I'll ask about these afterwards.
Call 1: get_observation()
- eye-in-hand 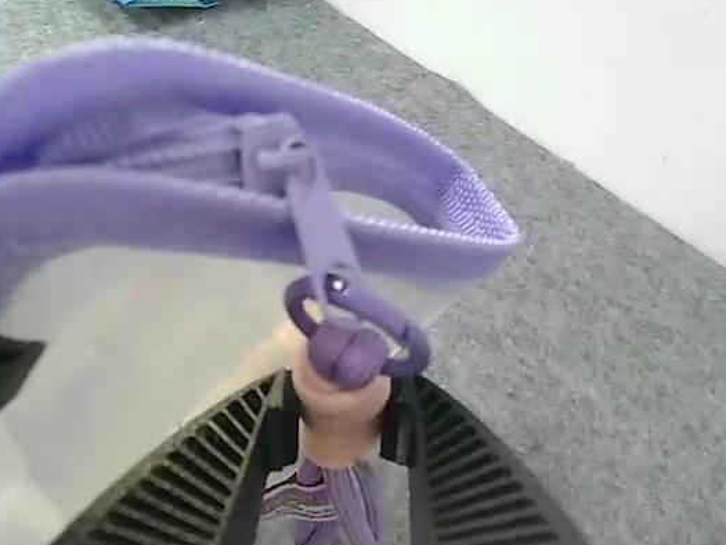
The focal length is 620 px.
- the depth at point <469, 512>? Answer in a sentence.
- From where the picture was taken, point <469, 512> is about 3.4 in away.
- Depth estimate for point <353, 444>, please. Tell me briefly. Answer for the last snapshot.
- Point <353, 444> lies at roughly 4.7 in from the camera.
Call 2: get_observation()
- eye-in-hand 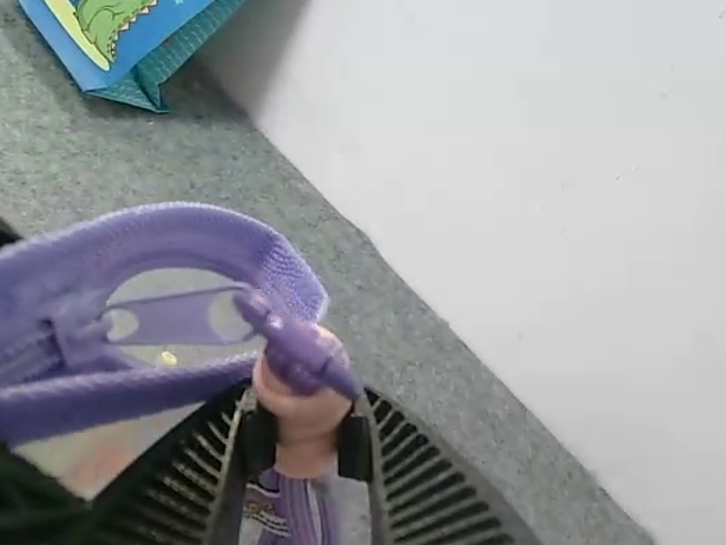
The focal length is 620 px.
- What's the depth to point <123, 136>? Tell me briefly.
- The depth of point <123, 136> is 19.8 in.
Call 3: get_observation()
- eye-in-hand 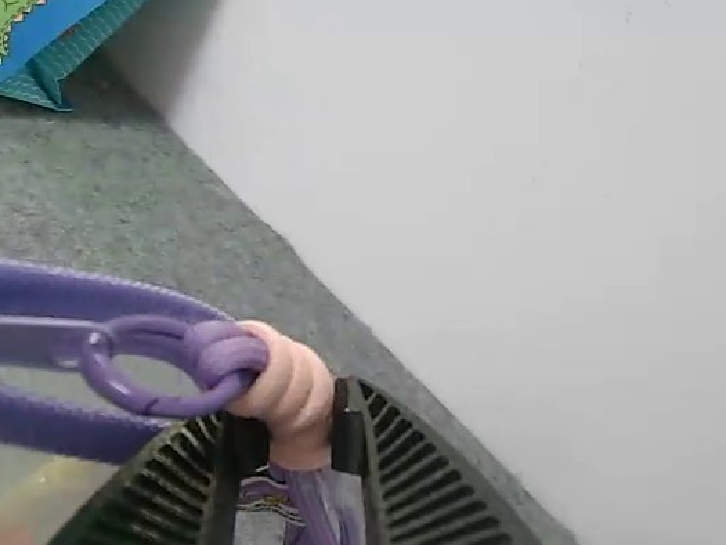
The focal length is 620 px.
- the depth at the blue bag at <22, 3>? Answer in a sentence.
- In camera coordinates, the blue bag at <22, 3> has a depth of 20.8 in.
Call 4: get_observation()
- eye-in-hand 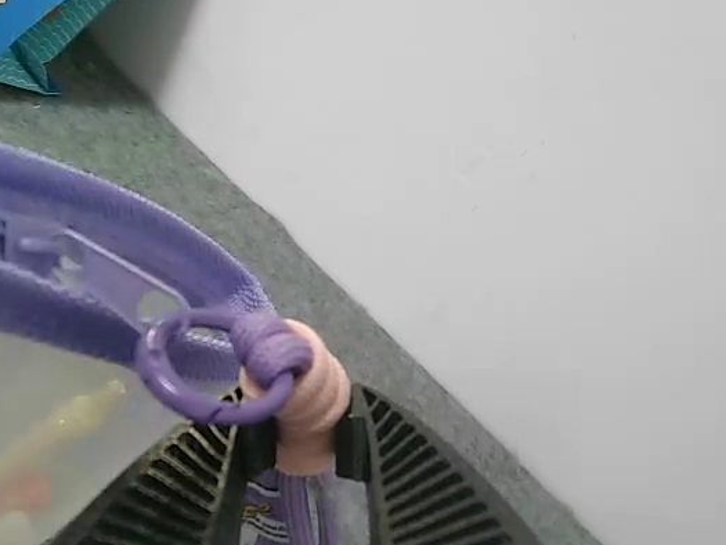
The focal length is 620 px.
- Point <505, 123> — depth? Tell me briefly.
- By my estimate, point <505, 123> is 17.0 in from the camera.
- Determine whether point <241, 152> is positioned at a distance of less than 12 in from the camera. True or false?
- False.
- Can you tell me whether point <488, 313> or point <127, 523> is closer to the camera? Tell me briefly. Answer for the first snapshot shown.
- Depth-wise, of point <488, 313> and point <127, 523>, the nearer is point <127, 523>.
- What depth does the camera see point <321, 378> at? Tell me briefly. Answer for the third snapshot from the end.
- The camera's distance to point <321, 378> comes out to 4.4 in.
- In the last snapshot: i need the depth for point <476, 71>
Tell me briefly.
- Looking through the camera, point <476, 71> is about 17.0 in away.
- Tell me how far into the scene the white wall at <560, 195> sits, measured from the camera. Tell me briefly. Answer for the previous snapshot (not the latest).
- The depth of the white wall at <560, 195> is 19.2 in.
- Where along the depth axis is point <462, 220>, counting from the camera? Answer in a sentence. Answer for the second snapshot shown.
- The estimated depth of point <462, 220> from the camera is 20.4 in.
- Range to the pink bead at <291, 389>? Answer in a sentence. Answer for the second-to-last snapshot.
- The camera's distance to the pink bead at <291, 389> comes out to 4.4 in.
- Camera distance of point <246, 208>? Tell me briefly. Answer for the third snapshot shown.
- Measured from the camera, point <246, 208> is 24.1 in away.
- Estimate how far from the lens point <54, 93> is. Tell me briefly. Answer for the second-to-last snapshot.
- The camera depth at point <54, 93> is 21.9 in.
